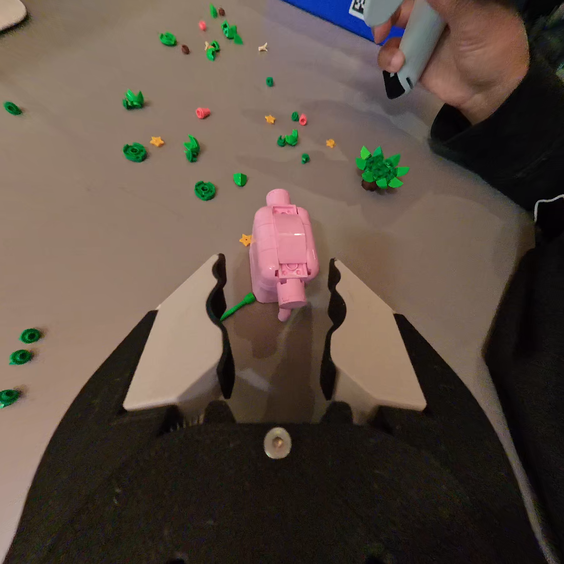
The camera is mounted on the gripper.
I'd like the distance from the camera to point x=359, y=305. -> ~9.5 centimeters
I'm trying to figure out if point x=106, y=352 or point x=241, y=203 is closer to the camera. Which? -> point x=106, y=352
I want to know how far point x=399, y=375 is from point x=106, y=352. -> ~15.2 centimeters
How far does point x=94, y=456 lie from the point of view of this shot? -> ~5.1 centimeters
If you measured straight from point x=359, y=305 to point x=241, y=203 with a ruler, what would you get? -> ~14.0 centimeters
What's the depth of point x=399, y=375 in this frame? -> ~6.8 centimeters
